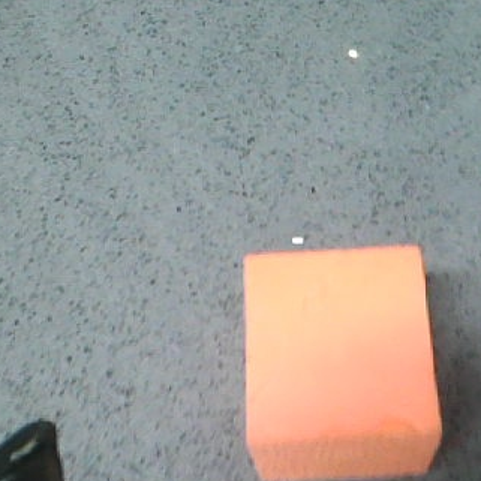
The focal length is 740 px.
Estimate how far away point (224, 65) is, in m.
0.365
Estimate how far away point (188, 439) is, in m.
0.281
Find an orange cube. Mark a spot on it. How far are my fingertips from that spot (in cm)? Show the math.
Where the fingertips would meet: at (318, 471), depth: about 11.7 cm
Orange cube: at (342, 361), depth: about 22.9 cm
Ahead = object depth - fingertip depth = 22.9 - 11.7 = 11.2 cm
Right of the fingertips: about 1.0 cm
Down from the fingertips: about -0.3 cm
Distance = sqrt(ahead^2 + right^2 + down^2) = sqrt(11.2^2 + 1.0^2 + (-0.3)^2) = 11.2 cm
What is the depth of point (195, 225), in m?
0.324
